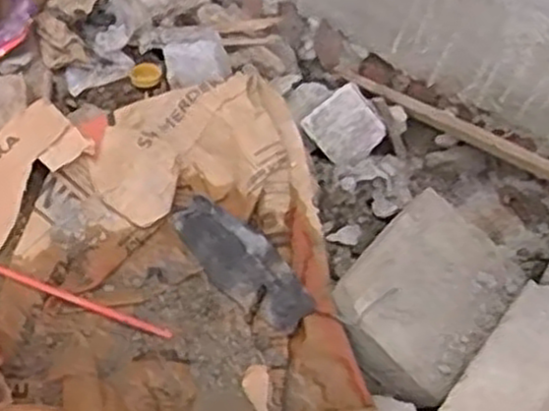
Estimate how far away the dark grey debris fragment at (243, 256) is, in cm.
88.9
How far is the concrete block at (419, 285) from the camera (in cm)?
87.3
